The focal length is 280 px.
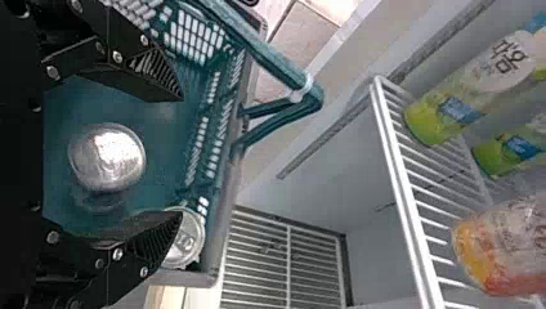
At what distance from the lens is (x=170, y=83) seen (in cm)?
17.5

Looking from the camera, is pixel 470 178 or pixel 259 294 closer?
pixel 470 178

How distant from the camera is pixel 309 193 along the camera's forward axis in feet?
2.063

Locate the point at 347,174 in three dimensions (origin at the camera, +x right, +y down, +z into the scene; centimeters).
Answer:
(13.9, 4.2, 56.0)

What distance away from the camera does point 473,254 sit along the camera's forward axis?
8.78 inches

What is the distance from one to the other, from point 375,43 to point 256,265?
525 millimetres

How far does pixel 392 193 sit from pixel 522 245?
1.394 feet

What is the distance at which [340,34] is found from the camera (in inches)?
13.42

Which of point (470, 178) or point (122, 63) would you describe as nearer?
point (122, 63)

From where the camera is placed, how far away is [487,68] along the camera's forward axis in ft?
0.836

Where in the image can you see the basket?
(213, 140)

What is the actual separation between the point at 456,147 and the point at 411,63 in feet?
0.449

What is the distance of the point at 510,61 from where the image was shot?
242 mm

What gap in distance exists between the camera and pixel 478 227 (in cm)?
22.8

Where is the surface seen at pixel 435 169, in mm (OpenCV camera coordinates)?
(195, 20, 343)

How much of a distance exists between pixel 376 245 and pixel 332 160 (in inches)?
12.60

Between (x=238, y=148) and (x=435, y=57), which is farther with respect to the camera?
(x=435, y=57)

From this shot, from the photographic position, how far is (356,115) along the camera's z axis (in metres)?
0.420
